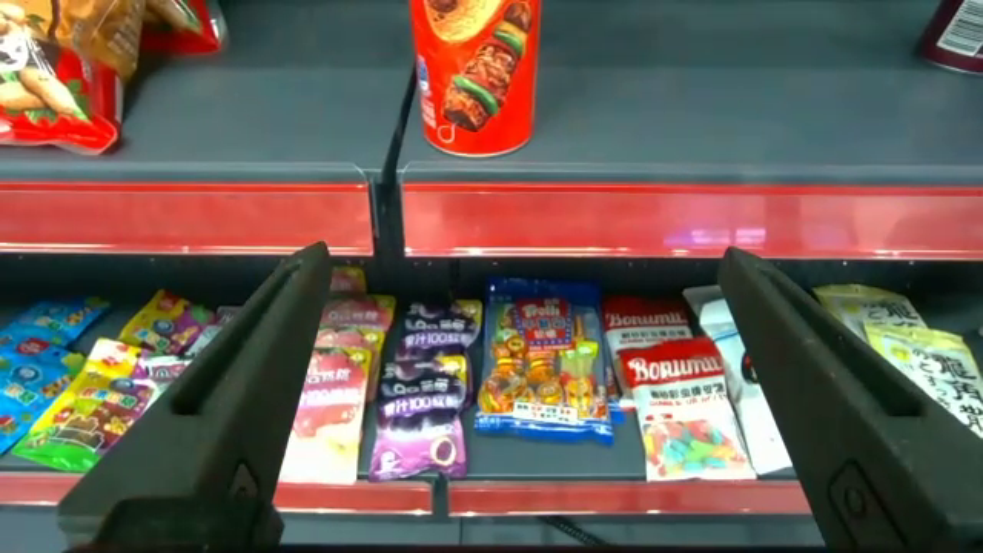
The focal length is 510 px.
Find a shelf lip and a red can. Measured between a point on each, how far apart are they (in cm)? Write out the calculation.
Shelf lip: pixel (615, 215), depth ≈ 27.2 cm
Red can: pixel (473, 69), depth ≈ 25.0 cm
Gap across the image ≈ 10.3 cm
Depth gap = 27.2 - 25.0 = 2.2 cm
Straight-line distance = √(gap across the image² + depth gap²) = √(10.3² + 2.2²) = 10.5 cm
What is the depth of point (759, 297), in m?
0.111
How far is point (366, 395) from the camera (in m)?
0.628
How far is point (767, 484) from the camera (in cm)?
57.8
